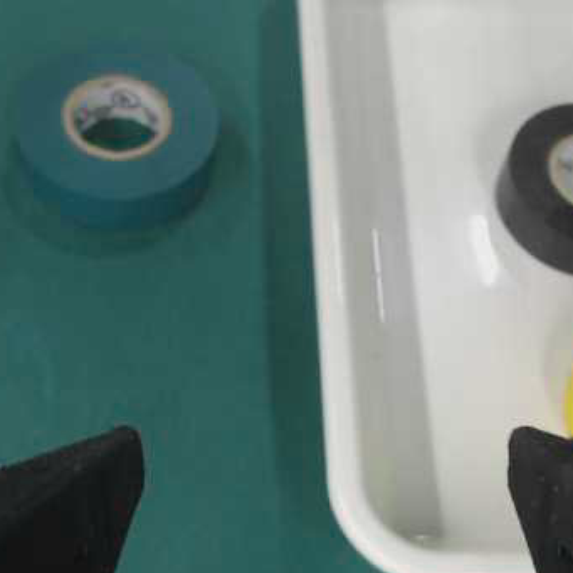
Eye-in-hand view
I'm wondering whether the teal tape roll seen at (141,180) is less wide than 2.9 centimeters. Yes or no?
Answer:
No
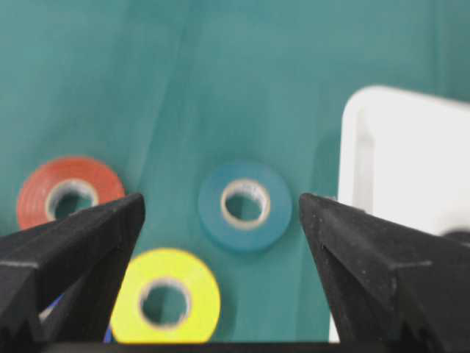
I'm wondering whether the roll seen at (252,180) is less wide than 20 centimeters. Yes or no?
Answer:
Yes
